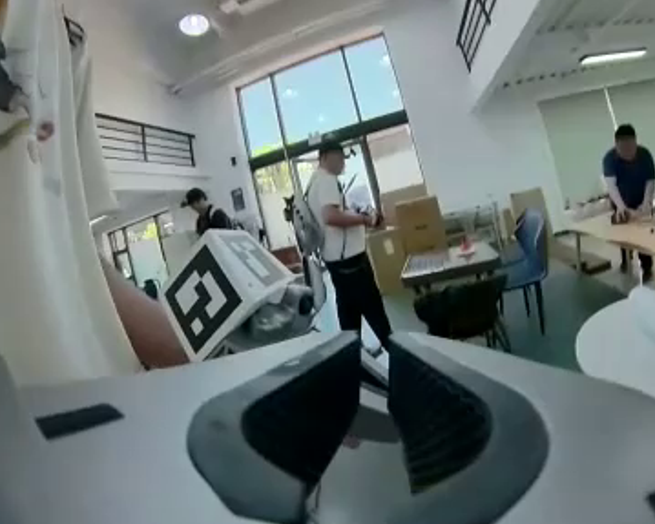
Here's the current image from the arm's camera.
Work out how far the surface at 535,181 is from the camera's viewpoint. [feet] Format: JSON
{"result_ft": 12.1}
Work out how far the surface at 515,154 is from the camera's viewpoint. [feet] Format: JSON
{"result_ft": 12.0}
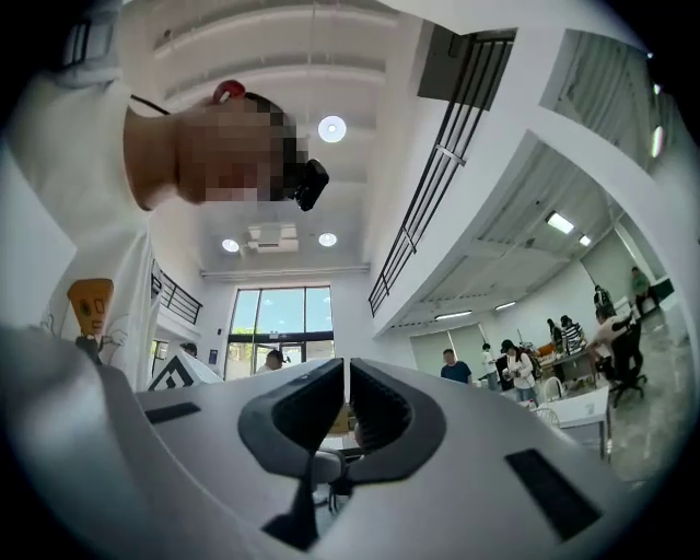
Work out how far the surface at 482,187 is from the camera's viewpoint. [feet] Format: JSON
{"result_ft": 3.8}
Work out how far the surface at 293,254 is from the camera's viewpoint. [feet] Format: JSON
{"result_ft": 16.6}
